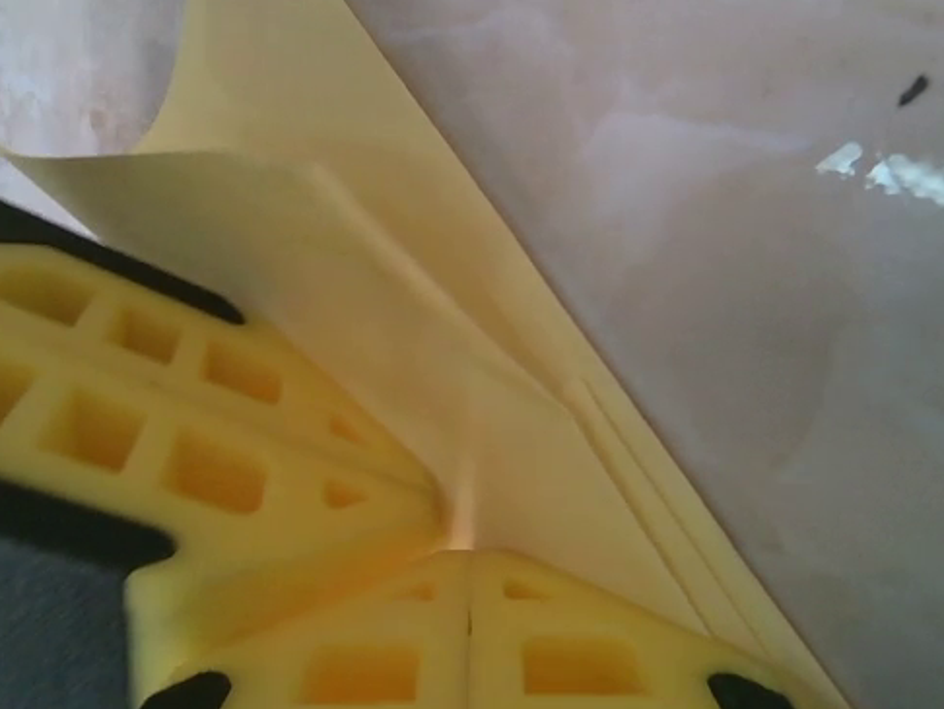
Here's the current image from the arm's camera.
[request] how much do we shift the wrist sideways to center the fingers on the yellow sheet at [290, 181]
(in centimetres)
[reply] Probably 2.6 centimetres left.
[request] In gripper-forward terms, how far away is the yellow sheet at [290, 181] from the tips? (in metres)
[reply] 0.036 metres more.
